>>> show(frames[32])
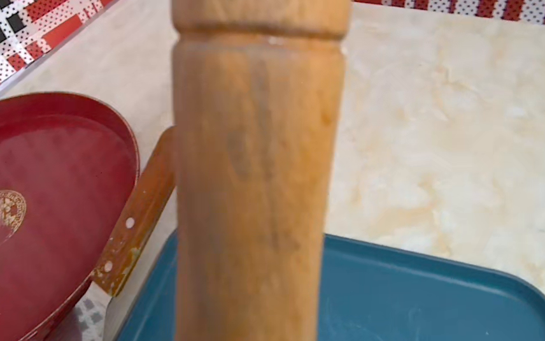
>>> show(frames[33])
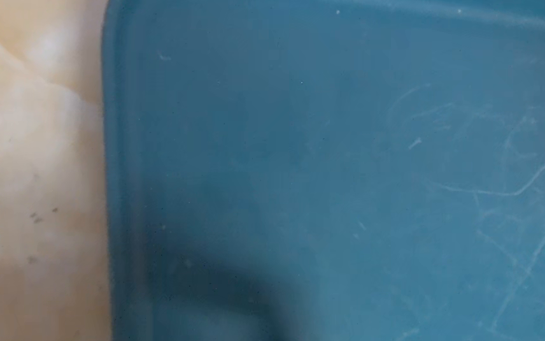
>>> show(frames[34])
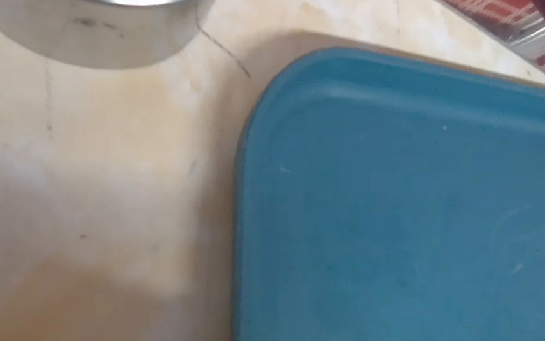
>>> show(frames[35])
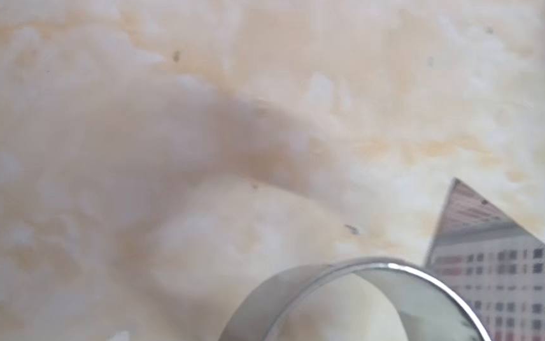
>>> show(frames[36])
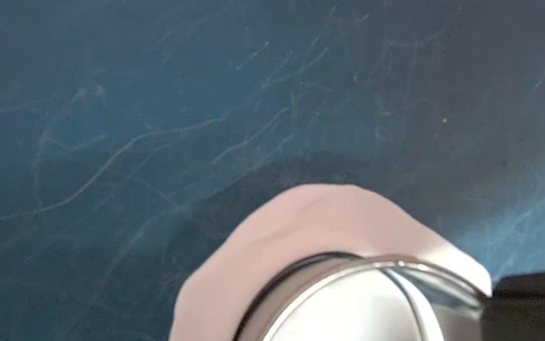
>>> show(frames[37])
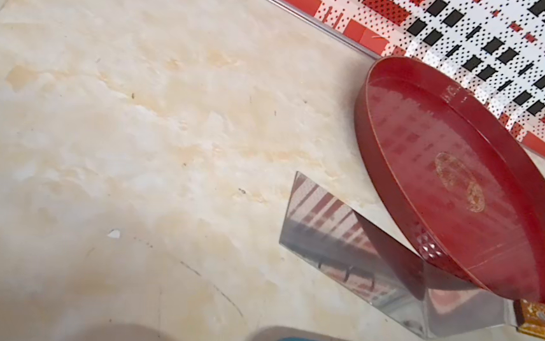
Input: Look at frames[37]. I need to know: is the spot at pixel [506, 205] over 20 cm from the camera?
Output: yep
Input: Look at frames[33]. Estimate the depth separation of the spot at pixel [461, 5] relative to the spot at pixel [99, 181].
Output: 6.5 cm
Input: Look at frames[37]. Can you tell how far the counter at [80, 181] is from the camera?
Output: 23.3 cm
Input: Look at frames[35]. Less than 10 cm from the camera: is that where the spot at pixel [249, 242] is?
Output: nope
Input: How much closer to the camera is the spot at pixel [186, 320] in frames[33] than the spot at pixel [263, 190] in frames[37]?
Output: 20.8 cm
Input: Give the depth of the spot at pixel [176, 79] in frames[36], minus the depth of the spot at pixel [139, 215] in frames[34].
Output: 2.4 cm
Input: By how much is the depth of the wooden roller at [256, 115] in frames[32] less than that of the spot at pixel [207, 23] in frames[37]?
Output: 32.3 cm
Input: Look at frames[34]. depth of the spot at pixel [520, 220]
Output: 15.4 cm
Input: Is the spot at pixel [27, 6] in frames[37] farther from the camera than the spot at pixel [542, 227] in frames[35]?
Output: yep
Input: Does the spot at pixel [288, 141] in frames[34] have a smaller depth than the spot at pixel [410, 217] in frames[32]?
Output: yep
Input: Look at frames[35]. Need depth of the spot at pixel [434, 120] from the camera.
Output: 21.7 cm
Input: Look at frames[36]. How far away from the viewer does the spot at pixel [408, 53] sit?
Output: 15.2 cm
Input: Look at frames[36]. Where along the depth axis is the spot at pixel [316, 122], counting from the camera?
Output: 13.7 cm
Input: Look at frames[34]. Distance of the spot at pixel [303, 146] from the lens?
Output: 12.2 cm
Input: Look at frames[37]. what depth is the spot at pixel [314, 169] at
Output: 36.1 cm
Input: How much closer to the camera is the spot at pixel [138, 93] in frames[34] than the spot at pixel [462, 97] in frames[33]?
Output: 5.8 cm
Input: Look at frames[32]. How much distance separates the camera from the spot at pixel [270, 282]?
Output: 6.8 cm
